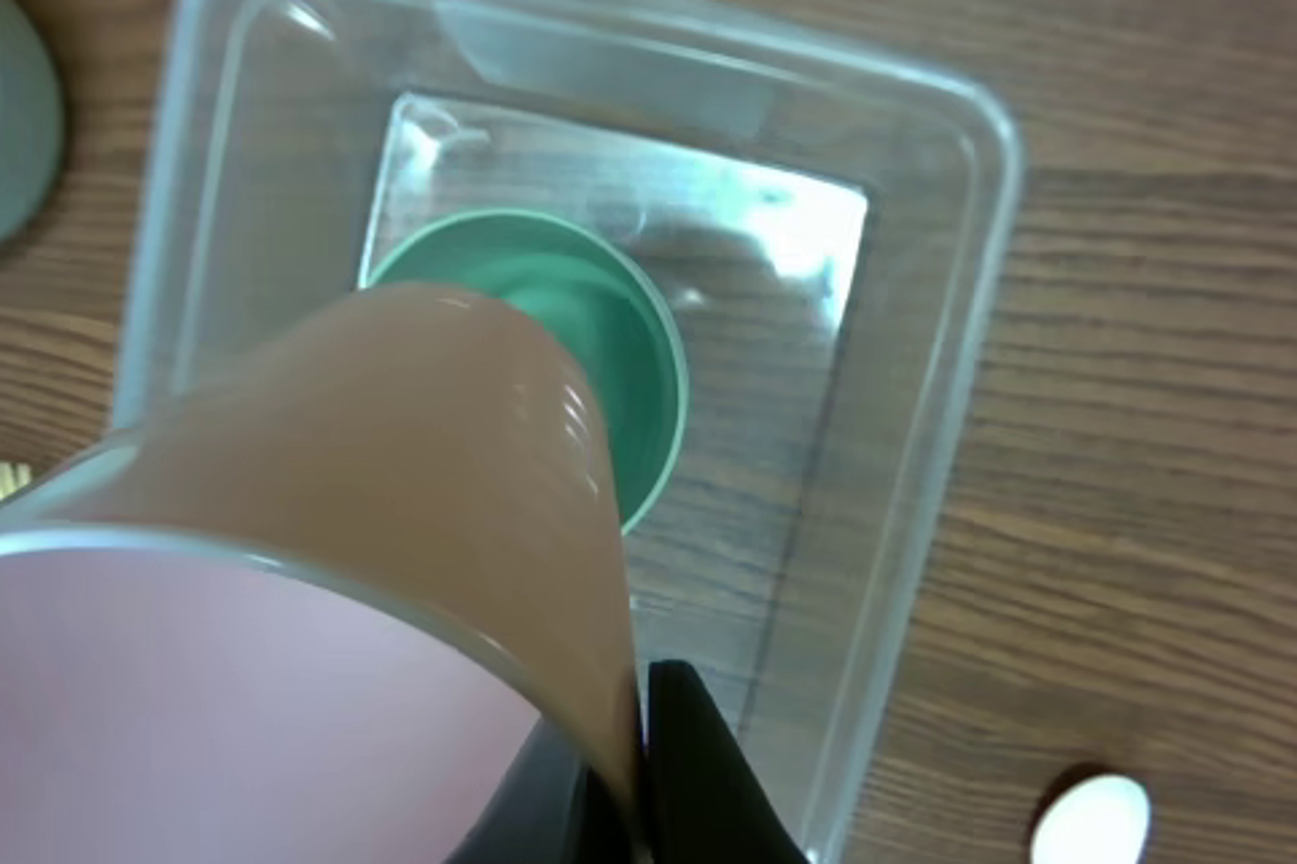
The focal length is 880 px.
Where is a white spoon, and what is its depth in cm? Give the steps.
Pixel: (1093, 827)
Endpoints: (1037, 827), (1147, 827)
Size in pixels = 1147 − 1037 = 110 px
Actual size ≈ 3.5 cm
Distance from the camera = focal length × actual size / size in pixels = 880 × 3.5 / 110 = 28.0 cm
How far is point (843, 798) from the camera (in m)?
0.203
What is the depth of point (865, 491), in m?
0.284
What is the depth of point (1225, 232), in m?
0.264
